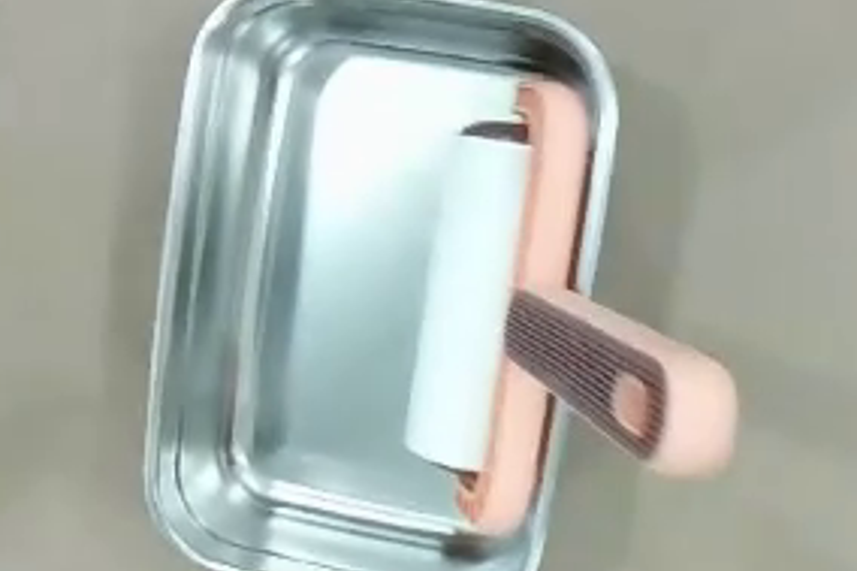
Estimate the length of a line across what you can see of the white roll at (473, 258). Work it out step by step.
True size ≈ 9.9 cm
Opposite edges: (442, 464), (492, 139)
Size in pixels = sqrt((492 - 442)^2 + (464 - 139)^2) = 329 px
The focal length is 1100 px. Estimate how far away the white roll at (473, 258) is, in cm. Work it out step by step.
Depth = focal length * true size / size in pixels = 1100 * 9.9 / 329 = 33.1 cm
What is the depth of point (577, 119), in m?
0.30
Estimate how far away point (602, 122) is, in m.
0.31
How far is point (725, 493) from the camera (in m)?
0.37
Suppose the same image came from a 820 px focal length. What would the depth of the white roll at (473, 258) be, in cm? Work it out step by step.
Depth = focal length * true size / size in pixels = 820 * 9.9 / 329 = 24.7 cm
